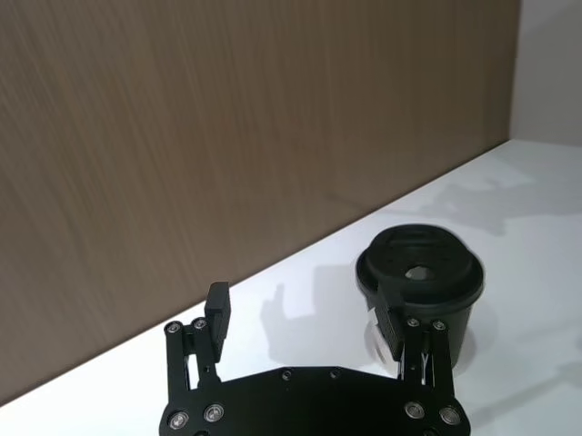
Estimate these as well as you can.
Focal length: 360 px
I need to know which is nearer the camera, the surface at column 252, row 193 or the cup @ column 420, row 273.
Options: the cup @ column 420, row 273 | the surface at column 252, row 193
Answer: the cup @ column 420, row 273
